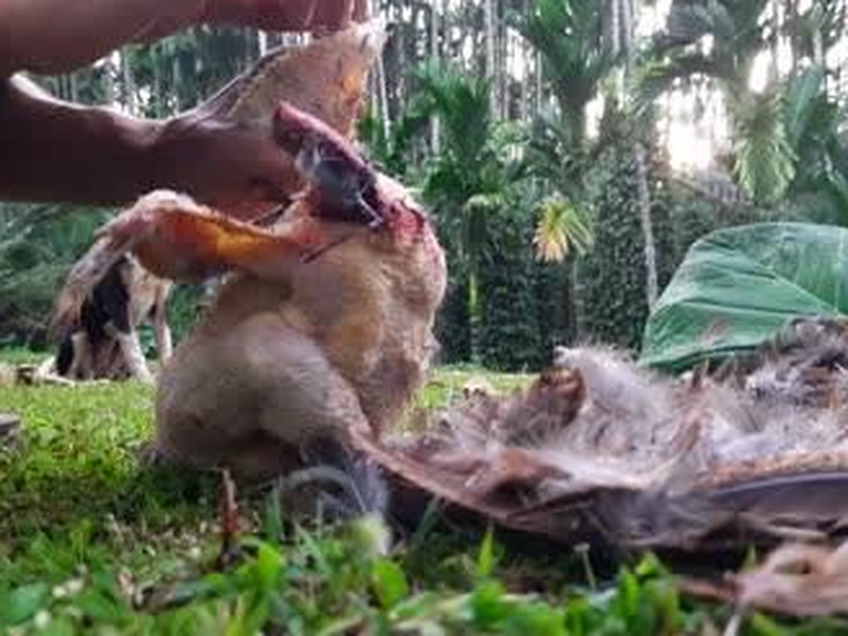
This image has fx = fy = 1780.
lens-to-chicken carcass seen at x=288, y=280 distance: 1.58 metres
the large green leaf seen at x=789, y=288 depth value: 2.19 metres
